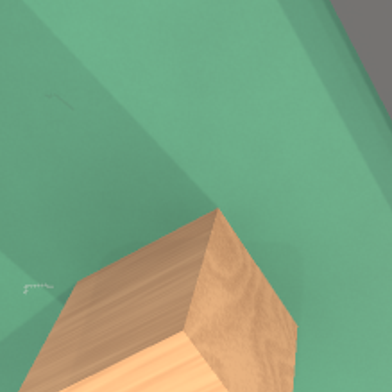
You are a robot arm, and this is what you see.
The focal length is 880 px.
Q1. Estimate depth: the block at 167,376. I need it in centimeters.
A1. Looks like 16.0cm.

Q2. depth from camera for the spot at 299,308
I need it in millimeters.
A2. Looks like 210mm.

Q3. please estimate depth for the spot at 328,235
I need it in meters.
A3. About 0.202m from the camera.

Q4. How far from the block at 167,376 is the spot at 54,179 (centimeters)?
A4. I get 6.4cm.

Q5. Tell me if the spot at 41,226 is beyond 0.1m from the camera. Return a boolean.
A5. True

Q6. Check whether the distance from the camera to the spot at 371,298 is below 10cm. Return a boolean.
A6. False

